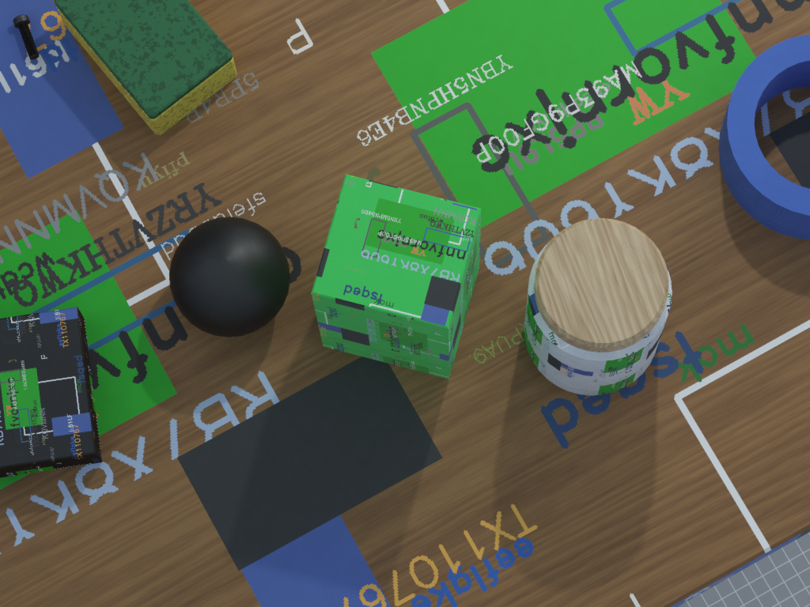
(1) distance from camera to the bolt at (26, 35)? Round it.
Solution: About 5 feet.
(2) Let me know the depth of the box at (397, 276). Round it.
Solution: About 4 feet.
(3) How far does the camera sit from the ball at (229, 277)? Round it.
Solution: About 5 feet.
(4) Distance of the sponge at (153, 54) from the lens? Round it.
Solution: About 5 feet.
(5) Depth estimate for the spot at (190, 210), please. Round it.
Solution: About 5 feet.
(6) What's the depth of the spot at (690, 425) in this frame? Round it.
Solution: About 5 feet.
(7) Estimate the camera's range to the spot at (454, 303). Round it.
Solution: About 4 feet.
